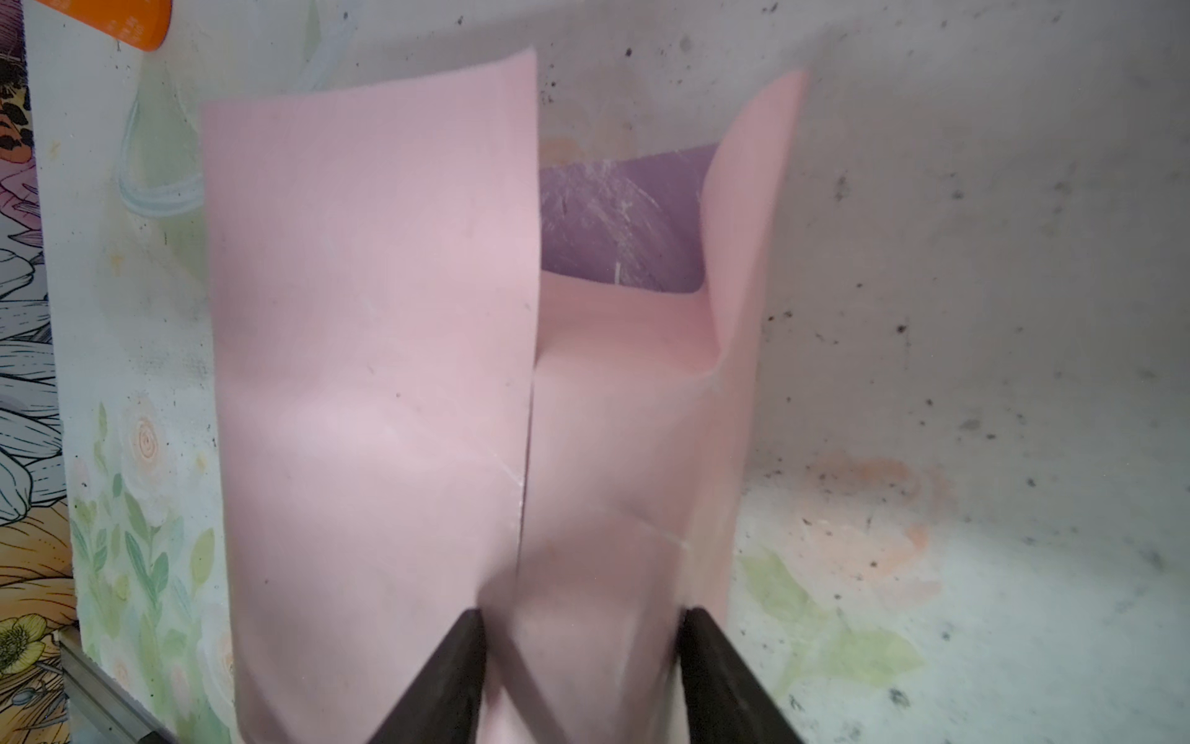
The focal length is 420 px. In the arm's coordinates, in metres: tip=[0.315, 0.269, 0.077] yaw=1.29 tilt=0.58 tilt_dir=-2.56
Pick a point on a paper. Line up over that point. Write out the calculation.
Paper: pixel (378, 254)
Where the gripper would land: (579, 633)
Gap right in the image: about -0.033 m
Gap up in the image: about 0.077 m
Image right, in the arm's axes = (cos(yaw), sin(yaw)) = (cos(1.29), sin(1.29)) = (0.277, 0.961)
Image up, in the arm's axes = (-sin(yaw), cos(yaw)) = (-0.961, 0.277)
Move = gap right * image right + gap up * image up = -0.033 * (0.277, 0.961) + 0.077 * (-0.961, 0.277) = (-0.083, -0.010) m
New position = tip + move = (0.315, 0.269) + (-0.083, -0.010) = (0.232, 0.259) m
Length of the move = sqrt((-0.083)^2 + (-0.010)^2) = 0.084 m
Lined up before moving (within 0.02 m)? 0.084 >= 0.02, so no
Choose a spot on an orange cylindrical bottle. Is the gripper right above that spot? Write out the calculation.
Orange cylindrical bottle: pixel (142, 29)
Where the gripper would land: (579, 633)
Gap right in the image: about -0.325 m
Gap up in the image: about 0.247 m
Image right, in the arm's axes = (cos(yaw), sin(yaw)) = (cos(1.29), sin(1.29)) = (0.277, 0.961)
Image up, in the arm's axes = (-sin(yaw), cos(yaw)) = (-0.961, 0.277)
Move = gap right * image right + gap up * image up = -0.325 * (0.277, 0.961) + 0.247 * (-0.961, 0.277) = (-0.327, -0.244) m
New position = tip + move = (0.315, 0.269) + (-0.327, -0.244) = (-0.012, 0.025) m
Length of the move = sqrt((-0.327)^2 + (-0.244)^2) = 0.408 m
Lined up (within 0.02 m)? 0.408 >= 0.02, so no
